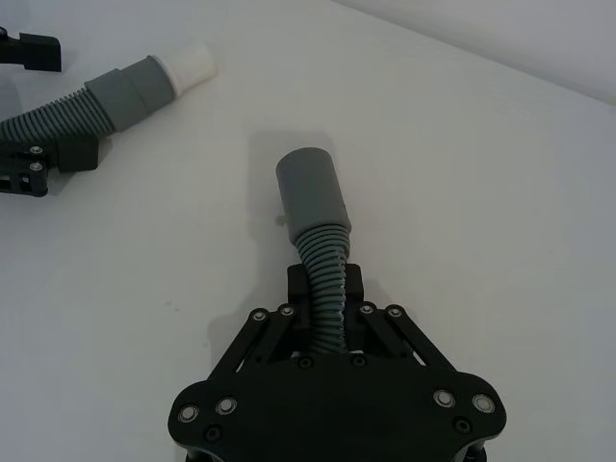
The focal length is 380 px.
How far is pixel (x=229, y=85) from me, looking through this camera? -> About 0.197m.
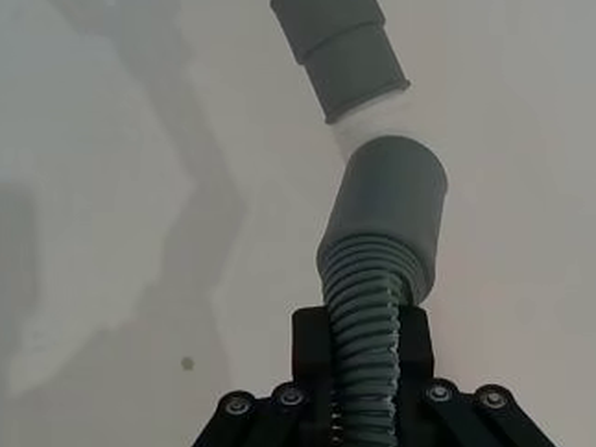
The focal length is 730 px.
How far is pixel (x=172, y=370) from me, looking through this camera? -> About 0.263m.
